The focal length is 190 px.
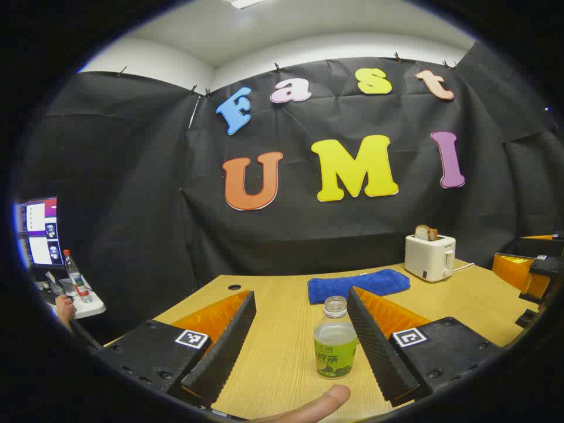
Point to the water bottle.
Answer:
[335,340]

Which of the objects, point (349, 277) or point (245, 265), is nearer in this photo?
point (349, 277)

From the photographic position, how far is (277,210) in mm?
712

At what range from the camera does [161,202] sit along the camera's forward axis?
2.378ft

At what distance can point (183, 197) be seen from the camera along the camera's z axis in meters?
0.820

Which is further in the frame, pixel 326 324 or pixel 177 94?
pixel 177 94

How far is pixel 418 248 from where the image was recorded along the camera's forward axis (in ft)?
1.569

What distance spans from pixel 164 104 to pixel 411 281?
4.799 ft

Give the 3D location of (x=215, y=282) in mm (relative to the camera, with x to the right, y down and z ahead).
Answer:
(-268, 315, 658)

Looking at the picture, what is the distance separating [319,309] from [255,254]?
1.280 ft

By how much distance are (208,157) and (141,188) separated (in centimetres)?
36.6

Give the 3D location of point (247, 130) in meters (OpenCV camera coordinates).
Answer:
(-0.174, -0.436, 0.803)

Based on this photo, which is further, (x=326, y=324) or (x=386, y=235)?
(x=386, y=235)

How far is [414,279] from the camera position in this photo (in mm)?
459

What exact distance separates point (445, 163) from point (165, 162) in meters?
1.245

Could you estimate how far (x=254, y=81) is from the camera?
0.825 m

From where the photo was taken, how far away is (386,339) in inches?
2.45

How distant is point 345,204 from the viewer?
0.646m
